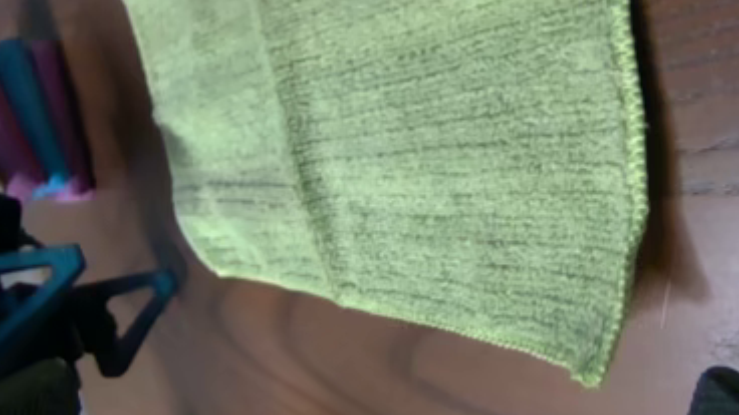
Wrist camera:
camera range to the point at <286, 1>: 239 mm
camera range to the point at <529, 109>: 165 mm
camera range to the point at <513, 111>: 169 mm
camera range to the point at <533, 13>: 156 mm
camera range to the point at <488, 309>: 195 mm
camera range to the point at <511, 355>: 201 mm
